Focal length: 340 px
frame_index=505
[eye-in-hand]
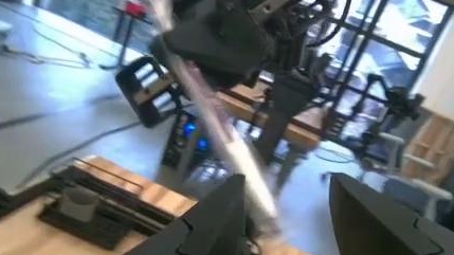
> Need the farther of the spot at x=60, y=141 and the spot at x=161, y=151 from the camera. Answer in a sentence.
I'd go with the spot at x=161, y=151.
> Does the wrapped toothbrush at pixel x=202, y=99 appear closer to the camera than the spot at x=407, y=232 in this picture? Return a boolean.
false
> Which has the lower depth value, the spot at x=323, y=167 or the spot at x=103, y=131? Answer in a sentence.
The spot at x=103, y=131 is in front.
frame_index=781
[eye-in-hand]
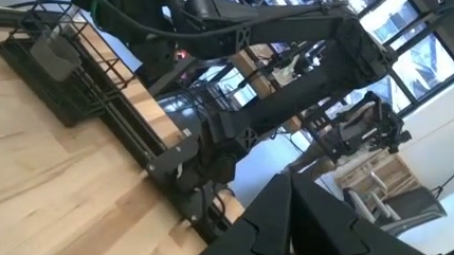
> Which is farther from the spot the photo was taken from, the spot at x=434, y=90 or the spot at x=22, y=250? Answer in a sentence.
The spot at x=434, y=90 is deeper.
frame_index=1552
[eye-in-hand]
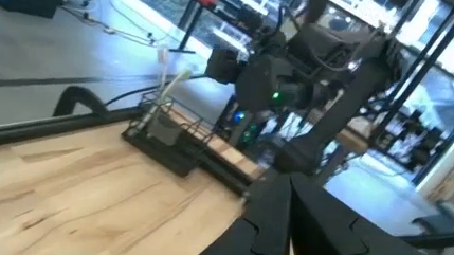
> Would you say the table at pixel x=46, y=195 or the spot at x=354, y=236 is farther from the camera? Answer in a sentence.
The table at pixel x=46, y=195 is farther.
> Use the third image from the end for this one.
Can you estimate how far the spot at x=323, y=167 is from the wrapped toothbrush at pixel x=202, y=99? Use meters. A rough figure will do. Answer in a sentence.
They're about 3.9 m apart.
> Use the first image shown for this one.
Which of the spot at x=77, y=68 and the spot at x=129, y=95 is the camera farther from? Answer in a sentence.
It's the spot at x=77, y=68.
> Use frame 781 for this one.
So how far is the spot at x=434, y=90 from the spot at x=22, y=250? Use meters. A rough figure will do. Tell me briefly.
Approximately 4.4 m.
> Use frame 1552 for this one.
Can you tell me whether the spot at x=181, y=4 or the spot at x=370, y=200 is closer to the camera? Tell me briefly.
The spot at x=370, y=200, I think.
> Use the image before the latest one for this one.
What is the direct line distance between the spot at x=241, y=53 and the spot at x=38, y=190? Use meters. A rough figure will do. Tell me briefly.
~1.5 m
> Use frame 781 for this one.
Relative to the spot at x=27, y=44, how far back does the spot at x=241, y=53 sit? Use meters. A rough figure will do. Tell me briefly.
Roughly 1.2 m.
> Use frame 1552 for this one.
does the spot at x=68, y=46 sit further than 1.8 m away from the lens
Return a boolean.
true
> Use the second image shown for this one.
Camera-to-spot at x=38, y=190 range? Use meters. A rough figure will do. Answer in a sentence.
That's 0.4 m.
